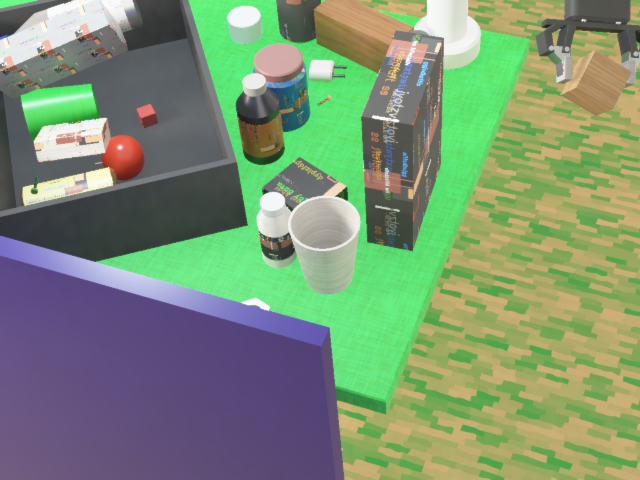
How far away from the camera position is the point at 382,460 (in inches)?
79.50

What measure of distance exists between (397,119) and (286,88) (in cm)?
28.7

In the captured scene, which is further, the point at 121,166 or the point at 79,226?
the point at 121,166

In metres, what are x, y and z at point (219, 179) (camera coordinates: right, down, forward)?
(-0.124, -0.075, 1.396)

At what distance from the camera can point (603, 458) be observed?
6.544 feet

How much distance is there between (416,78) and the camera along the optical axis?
1304 mm

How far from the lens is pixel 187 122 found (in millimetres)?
1600

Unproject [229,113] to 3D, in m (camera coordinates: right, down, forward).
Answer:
(-0.129, -0.180, 1.610)

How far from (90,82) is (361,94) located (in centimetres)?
40.1

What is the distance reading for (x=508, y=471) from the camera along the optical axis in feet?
6.529

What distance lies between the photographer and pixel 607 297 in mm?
2215

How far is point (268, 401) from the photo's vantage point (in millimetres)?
1021

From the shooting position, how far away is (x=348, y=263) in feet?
4.440

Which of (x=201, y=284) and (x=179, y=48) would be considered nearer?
(x=201, y=284)

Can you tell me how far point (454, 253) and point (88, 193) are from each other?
109.9 cm

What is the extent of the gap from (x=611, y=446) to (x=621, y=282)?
0.371m

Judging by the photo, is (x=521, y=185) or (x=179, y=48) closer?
(x=179, y=48)
